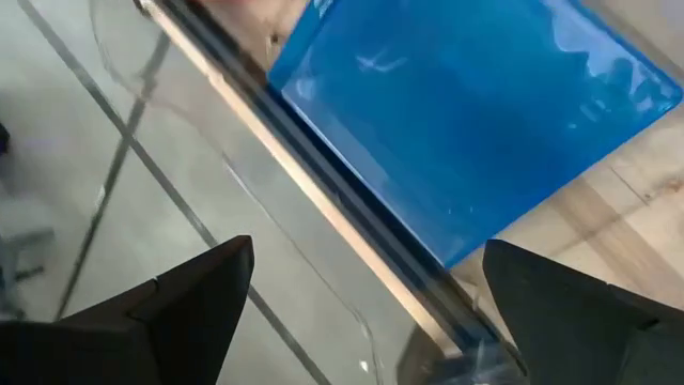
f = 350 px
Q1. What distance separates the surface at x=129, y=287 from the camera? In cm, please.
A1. 231.3

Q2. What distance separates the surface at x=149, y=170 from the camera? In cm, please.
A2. 183.8

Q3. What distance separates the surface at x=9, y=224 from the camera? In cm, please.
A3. 286.5

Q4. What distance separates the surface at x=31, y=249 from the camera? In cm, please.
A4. 273.2

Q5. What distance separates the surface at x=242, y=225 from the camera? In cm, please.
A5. 163.8

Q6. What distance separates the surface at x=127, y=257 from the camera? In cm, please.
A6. 221.5

